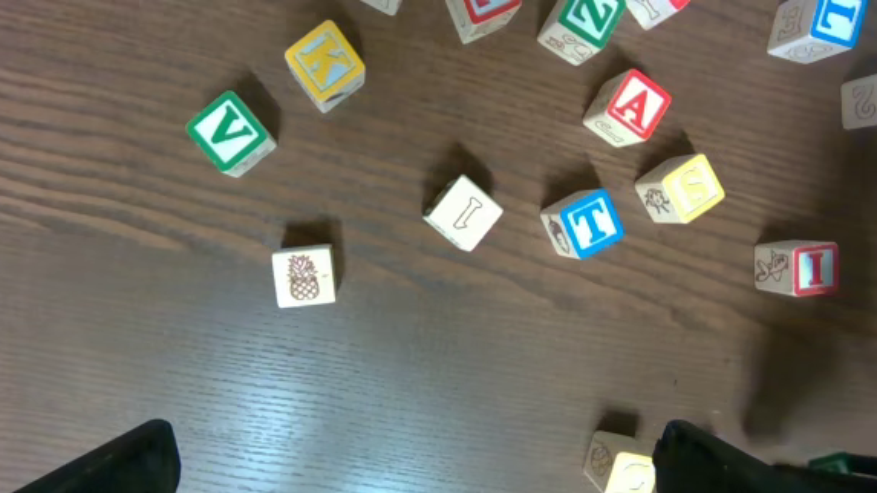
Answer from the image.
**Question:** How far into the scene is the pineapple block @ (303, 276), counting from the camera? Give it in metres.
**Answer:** ~0.261 m

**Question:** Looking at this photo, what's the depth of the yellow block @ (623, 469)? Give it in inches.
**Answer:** ~11.7 in

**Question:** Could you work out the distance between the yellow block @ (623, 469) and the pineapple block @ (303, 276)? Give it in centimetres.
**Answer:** ~22.0 cm

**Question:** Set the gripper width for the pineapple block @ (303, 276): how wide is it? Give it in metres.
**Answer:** ~0.031 m

